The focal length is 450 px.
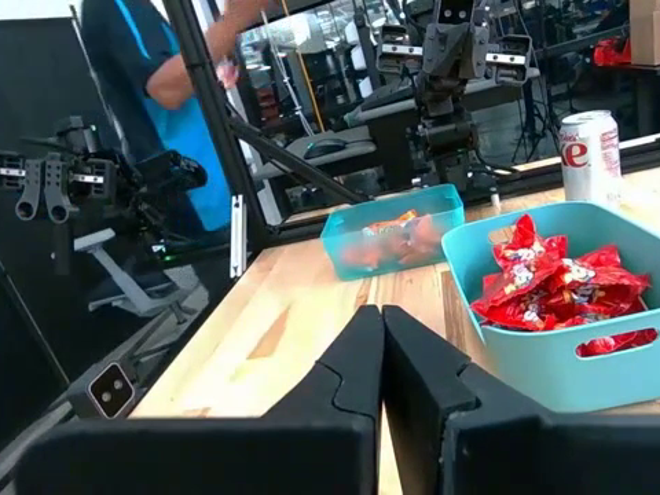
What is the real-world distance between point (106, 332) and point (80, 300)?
24.1 centimetres

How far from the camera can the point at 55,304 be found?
2.198 m

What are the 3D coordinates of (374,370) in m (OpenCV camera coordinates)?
(0.007, 0.020, 0.072)

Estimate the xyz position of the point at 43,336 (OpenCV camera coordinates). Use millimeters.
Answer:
(-1346, 417, 2120)

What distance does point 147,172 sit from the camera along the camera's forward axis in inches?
33.24

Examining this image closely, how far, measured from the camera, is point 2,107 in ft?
6.433

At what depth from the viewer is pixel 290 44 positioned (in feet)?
11.353

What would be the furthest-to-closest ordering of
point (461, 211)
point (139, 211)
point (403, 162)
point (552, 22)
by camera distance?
1. point (552, 22)
2. point (403, 162)
3. point (139, 211)
4. point (461, 211)

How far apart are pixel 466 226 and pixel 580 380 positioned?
0.197m

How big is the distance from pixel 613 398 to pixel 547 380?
47 millimetres

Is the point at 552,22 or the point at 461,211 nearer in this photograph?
the point at 461,211

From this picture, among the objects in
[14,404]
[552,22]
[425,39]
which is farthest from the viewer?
[552,22]

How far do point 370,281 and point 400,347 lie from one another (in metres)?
0.493

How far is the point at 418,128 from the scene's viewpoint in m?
0.733

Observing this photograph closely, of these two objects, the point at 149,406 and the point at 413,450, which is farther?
the point at 149,406

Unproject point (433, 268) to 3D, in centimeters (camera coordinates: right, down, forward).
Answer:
(13.0, 2.7, 55.5)

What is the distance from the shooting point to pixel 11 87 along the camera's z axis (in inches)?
79.05

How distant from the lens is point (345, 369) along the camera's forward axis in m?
0.072

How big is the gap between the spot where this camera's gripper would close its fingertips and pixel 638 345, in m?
0.234

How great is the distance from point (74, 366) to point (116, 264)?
844 mm

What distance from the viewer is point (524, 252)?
37.6 centimetres

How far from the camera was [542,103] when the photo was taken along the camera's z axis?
3.491 metres

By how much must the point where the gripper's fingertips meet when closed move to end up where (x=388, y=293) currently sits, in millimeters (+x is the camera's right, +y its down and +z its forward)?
(56, 36, 418)

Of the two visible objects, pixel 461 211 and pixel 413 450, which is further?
pixel 461 211

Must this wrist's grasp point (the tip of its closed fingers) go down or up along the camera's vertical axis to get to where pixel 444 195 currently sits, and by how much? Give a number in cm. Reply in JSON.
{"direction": "up", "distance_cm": 9.4}

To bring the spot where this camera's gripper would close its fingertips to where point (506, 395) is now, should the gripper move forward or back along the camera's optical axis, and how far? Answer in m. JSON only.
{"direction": "back", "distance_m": 0.046}

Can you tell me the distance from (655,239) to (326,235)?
388 mm
